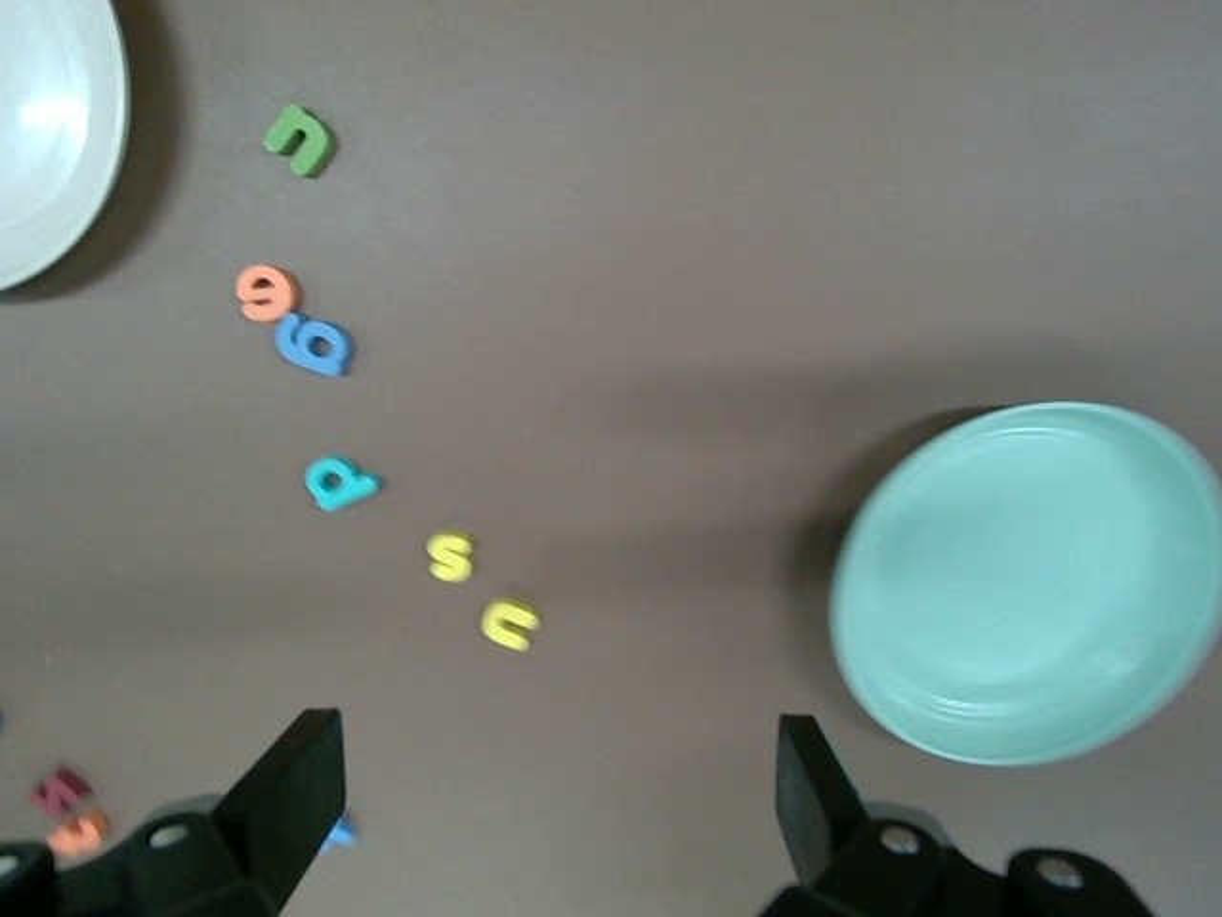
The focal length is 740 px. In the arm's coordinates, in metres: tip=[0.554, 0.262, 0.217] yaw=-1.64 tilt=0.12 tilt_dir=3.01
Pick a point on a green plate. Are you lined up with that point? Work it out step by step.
Green plate: at (1028, 577)
Spot straight below the gripper: (593, 477)
Offset right in the picture ~ 0.228 m
Offset up in the picture ~ -0.055 m
Picture right, in the arm's axes = (cos(yaw), sin(yaw)) = (cos(-1.64), sin(-1.64)) = (-0.069, -0.998)
Picture up, in the arm's axes = (-sin(yaw), cos(yaw)) = (0.998, -0.069)
Move = offset right * picture right + offset up * picture up = 0.228 * (-0.069, -0.998) + (-0.055) * (0.998, -0.069) = (-0.071, -0.224) m
Goal = tip + move = (0.554, 0.262) + (-0.071, -0.224) = (0.483, 0.038) m
Distance to move = sqrt((-0.071)**2 + (-0.224)**2) = 0.235 m
Lined up (within 0.02 m)? 0.235 >= 0.02, so no
